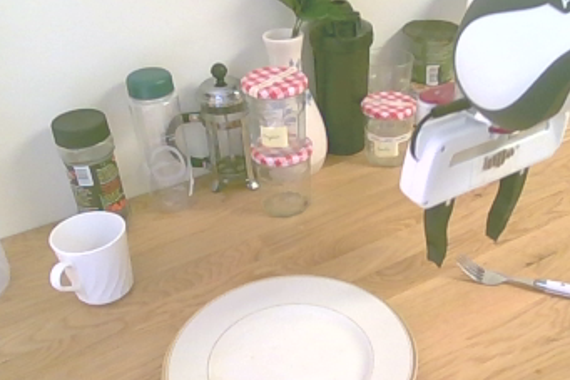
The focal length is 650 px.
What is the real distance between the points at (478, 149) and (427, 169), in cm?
6.6
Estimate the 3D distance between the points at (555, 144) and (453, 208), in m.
0.14
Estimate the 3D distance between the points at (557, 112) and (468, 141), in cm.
14.8
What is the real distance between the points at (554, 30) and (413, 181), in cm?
22.0
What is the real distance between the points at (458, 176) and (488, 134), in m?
0.05
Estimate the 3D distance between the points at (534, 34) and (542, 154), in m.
0.28
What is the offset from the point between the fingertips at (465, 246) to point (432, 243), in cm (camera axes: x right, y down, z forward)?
-4.2, -0.3, -3.7
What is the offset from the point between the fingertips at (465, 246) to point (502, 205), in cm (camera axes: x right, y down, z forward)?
3.8, -4.6, -1.2
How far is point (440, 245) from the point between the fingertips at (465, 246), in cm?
6.1
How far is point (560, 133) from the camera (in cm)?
67.8
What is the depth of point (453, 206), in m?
0.65
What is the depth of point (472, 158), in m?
0.62
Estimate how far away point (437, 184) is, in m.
0.61
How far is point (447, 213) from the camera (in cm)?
65.3
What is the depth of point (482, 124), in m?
0.60
